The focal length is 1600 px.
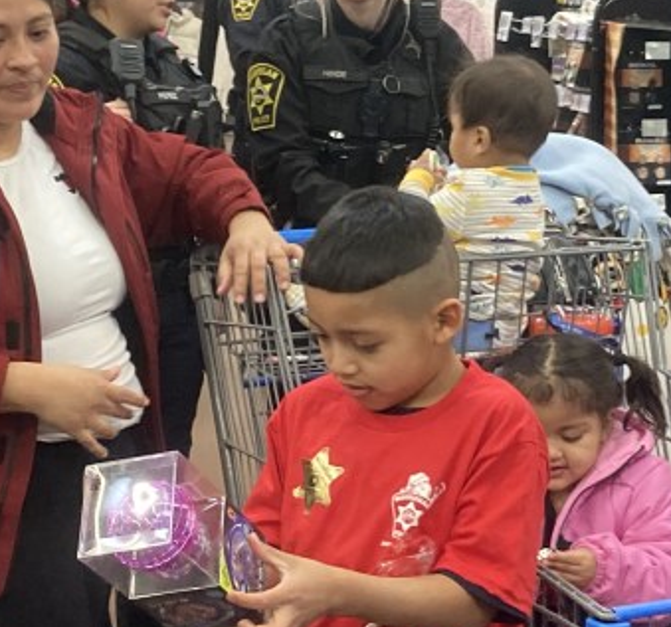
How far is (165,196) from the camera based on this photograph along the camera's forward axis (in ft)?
8.26

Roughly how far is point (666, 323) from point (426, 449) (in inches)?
54.4

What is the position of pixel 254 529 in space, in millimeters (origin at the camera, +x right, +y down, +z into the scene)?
(-92, 245, 1810)

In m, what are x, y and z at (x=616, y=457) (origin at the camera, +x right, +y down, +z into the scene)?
(0.44, 0.22, 2.47)

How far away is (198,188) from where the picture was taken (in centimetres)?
249

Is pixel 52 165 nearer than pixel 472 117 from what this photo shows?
Yes

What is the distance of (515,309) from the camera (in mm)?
2696

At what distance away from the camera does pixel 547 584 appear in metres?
2.10

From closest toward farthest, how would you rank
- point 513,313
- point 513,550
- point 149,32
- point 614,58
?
point 513,550
point 513,313
point 149,32
point 614,58

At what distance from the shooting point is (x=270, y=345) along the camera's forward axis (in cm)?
252

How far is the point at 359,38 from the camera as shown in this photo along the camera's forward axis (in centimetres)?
374

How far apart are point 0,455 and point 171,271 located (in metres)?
1.33

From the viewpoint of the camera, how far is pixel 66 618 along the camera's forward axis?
218 centimetres

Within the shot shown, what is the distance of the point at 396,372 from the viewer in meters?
1.74

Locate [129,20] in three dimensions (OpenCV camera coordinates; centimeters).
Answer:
(-44, -62, 346)

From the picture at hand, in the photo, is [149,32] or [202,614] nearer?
[202,614]

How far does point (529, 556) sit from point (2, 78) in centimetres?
93

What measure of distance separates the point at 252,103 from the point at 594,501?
1625 mm

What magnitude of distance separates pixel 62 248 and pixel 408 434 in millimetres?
646

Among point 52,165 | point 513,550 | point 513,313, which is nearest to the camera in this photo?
point 513,550

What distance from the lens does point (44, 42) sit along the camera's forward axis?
2166mm

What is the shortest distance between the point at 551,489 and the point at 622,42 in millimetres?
2208

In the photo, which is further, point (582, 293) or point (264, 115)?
point (264, 115)
